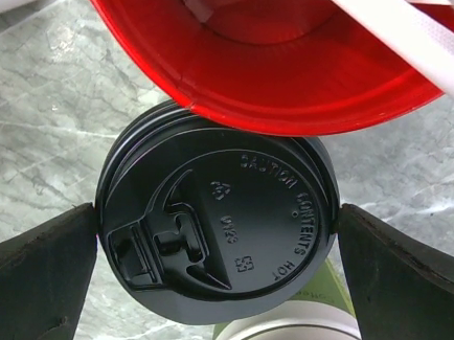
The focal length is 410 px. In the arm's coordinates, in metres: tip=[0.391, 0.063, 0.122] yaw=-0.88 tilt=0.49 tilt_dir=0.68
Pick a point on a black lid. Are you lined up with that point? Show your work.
Black lid: pixel (218, 213)
Going straight down, the gripper lands at: (216, 213)
Gap right in the image ~ 0.001 m
Gap up in the image ~ 0.006 m
Image right, in the arm's axes = (cos(yaw), sin(yaw)) = (cos(-0.88), sin(-0.88)) = (0.637, -0.771)
Image up, in the arm's axes = (-sin(yaw), cos(yaw)) = (0.771, 0.637)
Move = gap right * image right + gap up * image up = 0.001 * (0.637, -0.771) + 0.006 * (0.771, 0.637) = (0.005, 0.003) m
Target = tip + move = (0.391, 0.063) + (0.005, 0.003) = (0.396, 0.066) m
Distance to move = sqrt(0.005**2 + 0.003**2) = 0.006 m
Lined up (within 0.02 m)? 0.006 < 0.02, so yes
